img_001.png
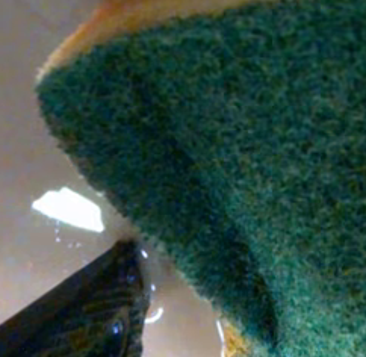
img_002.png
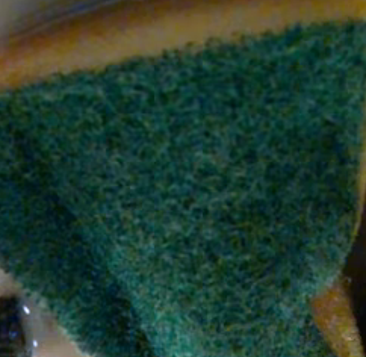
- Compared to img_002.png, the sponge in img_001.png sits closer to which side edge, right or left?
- right
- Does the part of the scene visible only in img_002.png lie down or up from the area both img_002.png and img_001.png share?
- up
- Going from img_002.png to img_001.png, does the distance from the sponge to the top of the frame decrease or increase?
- decrease
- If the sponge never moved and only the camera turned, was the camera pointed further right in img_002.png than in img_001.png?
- yes
